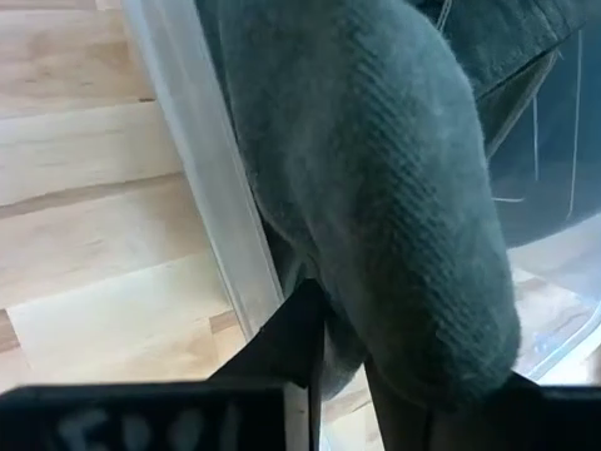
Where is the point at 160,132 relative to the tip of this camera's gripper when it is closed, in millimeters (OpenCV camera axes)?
(-88, -70, 111)

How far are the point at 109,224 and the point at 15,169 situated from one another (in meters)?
0.049

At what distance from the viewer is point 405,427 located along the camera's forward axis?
0.237 ft

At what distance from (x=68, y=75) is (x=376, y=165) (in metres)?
0.198

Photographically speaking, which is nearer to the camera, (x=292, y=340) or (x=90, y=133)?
(x=292, y=340)

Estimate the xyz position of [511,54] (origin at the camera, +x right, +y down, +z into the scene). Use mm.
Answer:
(92, -75, 175)

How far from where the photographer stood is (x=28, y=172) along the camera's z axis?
0.645 feet

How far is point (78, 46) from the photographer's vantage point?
195 millimetres

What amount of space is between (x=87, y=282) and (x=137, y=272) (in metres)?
0.026

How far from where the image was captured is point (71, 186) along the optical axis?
207mm

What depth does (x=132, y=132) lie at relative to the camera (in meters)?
0.214

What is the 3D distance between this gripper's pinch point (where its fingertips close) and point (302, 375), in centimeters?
5.0

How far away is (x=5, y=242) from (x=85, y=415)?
8.09 inches

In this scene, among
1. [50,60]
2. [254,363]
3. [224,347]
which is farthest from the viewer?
[224,347]

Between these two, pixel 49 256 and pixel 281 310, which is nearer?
pixel 281 310

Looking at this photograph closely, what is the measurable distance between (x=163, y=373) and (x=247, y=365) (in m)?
0.216

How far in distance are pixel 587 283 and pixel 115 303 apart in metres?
0.252

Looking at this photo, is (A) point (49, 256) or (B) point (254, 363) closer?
(B) point (254, 363)

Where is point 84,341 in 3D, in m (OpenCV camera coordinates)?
(-0.120, 0.065, 0.226)

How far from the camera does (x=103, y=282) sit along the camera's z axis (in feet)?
0.734

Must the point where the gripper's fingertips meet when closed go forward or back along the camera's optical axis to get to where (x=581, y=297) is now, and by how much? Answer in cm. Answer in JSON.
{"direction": "forward", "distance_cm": 9.1}

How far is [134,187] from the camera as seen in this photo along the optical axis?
0.220 metres

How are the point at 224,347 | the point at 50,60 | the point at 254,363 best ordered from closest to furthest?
1. the point at 254,363
2. the point at 50,60
3. the point at 224,347

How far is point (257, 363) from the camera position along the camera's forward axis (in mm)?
64

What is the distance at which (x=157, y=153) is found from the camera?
0.222m

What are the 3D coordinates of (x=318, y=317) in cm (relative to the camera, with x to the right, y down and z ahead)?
(0.4, 1.9, 8.2)

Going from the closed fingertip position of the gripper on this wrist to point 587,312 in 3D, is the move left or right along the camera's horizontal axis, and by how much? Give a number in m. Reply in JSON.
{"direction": "right", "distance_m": 0.129}
